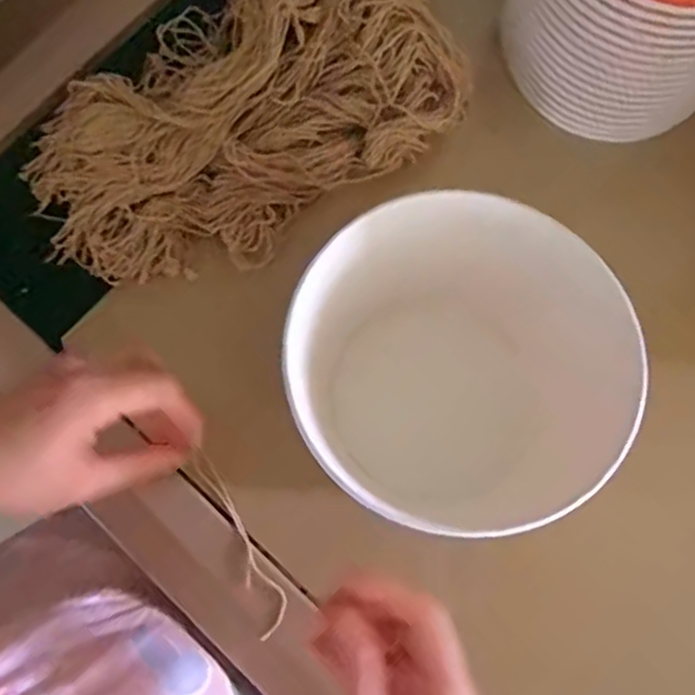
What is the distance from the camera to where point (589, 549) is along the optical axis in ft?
1.866

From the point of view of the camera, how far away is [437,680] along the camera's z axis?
274 mm

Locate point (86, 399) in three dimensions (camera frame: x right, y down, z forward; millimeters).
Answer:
(-118, 24, 302)

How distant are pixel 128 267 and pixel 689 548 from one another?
481 mm

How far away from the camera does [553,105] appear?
18.39 inches

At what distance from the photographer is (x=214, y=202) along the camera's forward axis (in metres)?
0.446

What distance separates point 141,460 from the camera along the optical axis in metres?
0.333

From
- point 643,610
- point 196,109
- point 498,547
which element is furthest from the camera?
point 498,547

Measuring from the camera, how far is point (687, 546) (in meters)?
0.534

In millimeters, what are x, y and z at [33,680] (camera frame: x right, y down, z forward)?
(-148, 157, 313)

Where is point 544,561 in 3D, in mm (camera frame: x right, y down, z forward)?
(171, 186, 578)

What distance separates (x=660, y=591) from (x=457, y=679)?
33.4cm

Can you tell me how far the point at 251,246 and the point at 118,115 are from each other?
11.9 cm

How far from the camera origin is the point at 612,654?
52.8 cm

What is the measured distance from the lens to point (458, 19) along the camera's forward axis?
21.74 inches

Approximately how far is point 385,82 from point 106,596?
14.57 inches

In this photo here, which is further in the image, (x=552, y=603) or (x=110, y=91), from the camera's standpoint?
(x=552, y=603)

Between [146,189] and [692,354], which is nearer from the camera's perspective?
[146,189]

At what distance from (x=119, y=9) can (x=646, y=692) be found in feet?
2.186

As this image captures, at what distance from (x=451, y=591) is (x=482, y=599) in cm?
2.7

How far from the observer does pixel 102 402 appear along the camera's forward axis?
0.997 ft

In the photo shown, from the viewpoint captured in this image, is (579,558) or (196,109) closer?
(196,109)

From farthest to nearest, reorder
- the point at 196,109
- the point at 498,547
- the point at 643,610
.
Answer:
1. the point at 498,547
2. the point at 643,610
3. the point at 196,109
